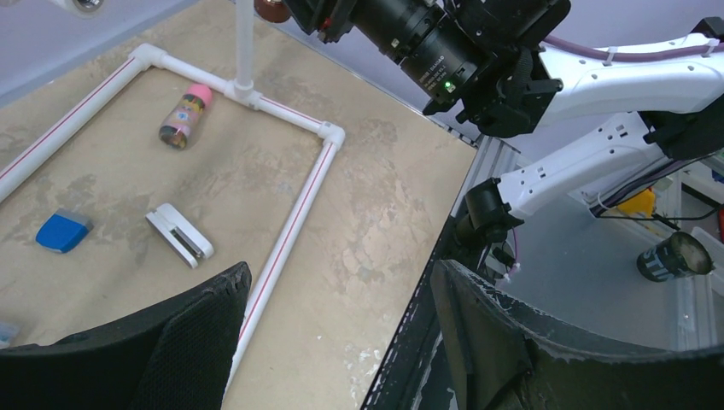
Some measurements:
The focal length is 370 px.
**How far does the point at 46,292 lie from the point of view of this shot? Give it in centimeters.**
Depth: 45.9 cm.

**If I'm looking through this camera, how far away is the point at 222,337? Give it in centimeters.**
It's roughly 11.6 cm from the lens.

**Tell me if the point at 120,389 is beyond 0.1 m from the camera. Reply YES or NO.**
NO

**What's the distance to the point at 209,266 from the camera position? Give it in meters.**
Estimated at 0.531 m.

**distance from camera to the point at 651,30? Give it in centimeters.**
It's about 57.0 cm away.

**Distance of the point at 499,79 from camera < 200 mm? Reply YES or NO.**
NO

